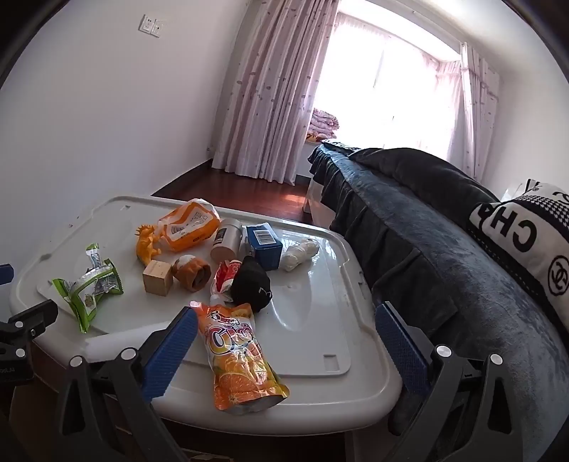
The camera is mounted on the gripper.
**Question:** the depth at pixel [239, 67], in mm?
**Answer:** approximately 1430 mm

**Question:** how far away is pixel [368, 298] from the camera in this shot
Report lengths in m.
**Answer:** approximately 0.358 m

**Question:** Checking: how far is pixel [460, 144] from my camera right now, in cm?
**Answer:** approximately 171.3 cm

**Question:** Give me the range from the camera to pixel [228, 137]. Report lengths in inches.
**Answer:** approximately 70.4 in

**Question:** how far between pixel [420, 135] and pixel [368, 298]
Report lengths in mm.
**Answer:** approximately 2652 mm

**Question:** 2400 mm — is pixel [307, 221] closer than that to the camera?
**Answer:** yes

